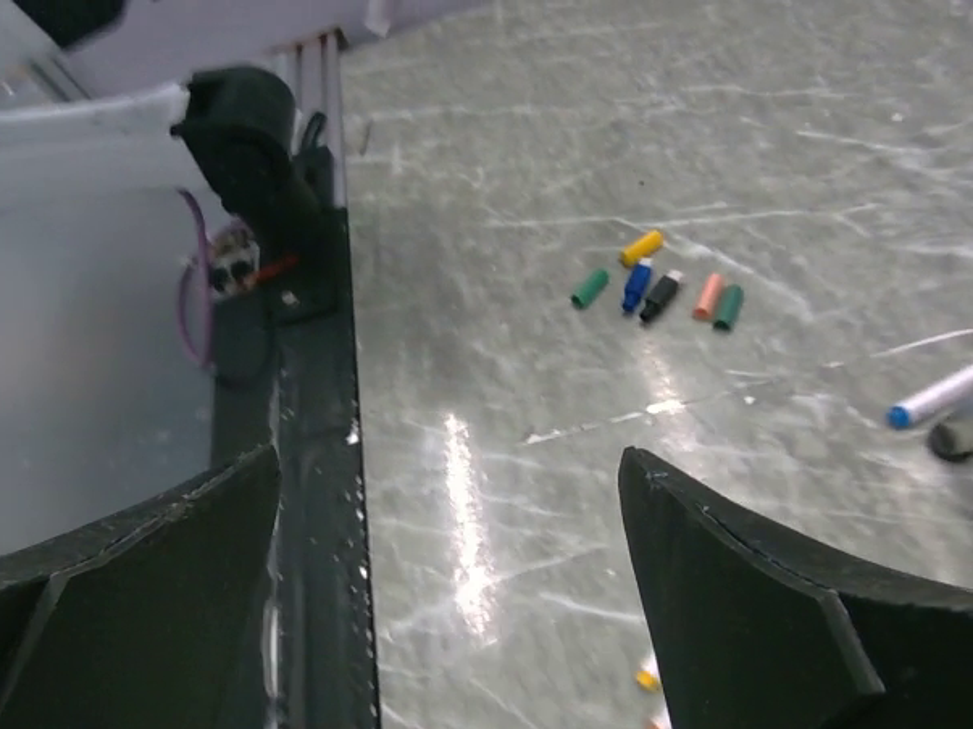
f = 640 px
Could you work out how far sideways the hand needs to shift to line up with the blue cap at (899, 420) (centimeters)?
Probably 24.7 centimeters to the right.
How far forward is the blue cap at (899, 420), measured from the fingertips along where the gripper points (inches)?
5.2 inches more.
